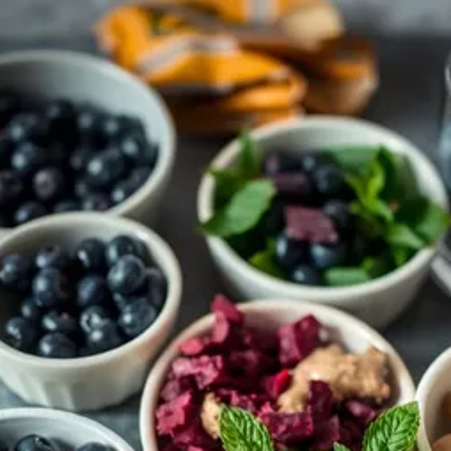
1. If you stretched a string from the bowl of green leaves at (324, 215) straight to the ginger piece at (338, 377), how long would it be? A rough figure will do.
86 millimeters
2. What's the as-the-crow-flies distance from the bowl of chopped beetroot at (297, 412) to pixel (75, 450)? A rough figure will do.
85 millimeters
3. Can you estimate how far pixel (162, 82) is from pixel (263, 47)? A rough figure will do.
47 millimeters
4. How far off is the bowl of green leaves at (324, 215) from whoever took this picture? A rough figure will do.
739 millimeters
